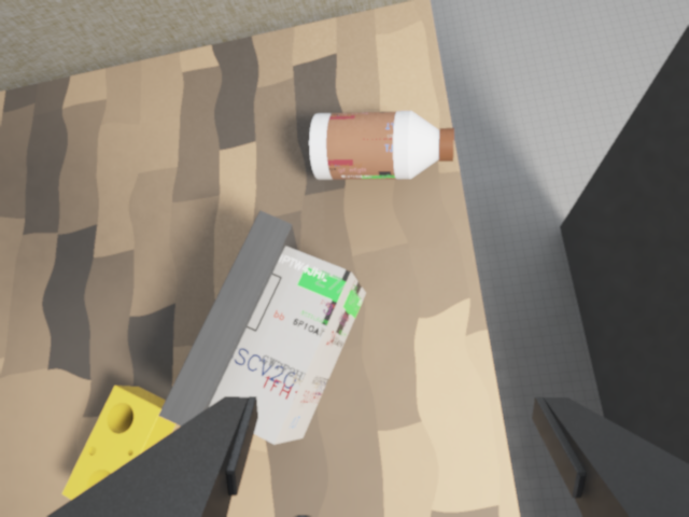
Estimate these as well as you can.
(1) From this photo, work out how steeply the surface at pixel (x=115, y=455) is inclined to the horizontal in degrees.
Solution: 0
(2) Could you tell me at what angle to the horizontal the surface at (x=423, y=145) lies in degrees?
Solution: 46
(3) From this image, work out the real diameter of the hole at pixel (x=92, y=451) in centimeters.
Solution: 0.8
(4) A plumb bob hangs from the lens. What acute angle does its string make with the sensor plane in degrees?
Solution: 70
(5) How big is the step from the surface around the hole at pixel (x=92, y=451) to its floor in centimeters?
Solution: 0.3
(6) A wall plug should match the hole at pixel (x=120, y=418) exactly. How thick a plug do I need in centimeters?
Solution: 2.6
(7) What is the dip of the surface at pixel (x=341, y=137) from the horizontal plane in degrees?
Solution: 13
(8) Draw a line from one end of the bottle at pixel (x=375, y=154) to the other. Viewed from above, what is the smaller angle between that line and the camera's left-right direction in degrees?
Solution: 5
